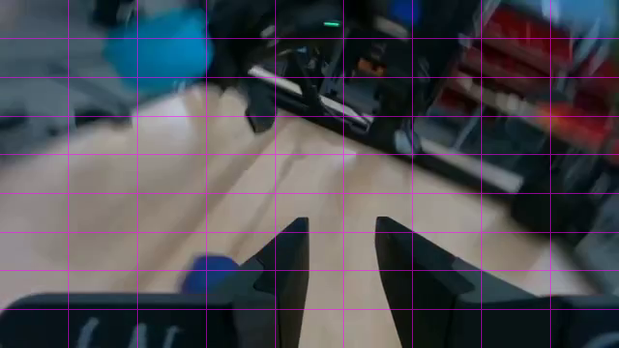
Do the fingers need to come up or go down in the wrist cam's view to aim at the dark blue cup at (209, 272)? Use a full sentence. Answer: Pointing the TCP at the dark blue cup at (209, 272) means moving it in the image down.
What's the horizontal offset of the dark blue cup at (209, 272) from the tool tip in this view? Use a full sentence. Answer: The left/right displacement of the dark blue cup at (209, 272) relative to the tool tip is 9.2 centimetres left.
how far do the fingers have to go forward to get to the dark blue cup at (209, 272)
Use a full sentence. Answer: Only counting the approach direction, the dark blue cup at (209, 272) is forward of the fingertip plane by 11.0 centimetres.
